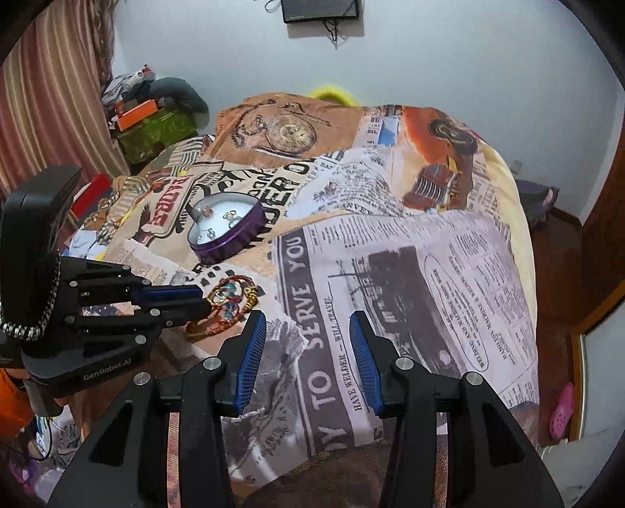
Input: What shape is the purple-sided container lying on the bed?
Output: Round
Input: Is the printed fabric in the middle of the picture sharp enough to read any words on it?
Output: Yes, the larger words
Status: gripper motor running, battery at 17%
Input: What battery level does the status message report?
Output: 17%
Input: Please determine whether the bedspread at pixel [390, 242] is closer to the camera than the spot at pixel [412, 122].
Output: yes
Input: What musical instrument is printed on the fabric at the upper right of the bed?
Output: A guitar
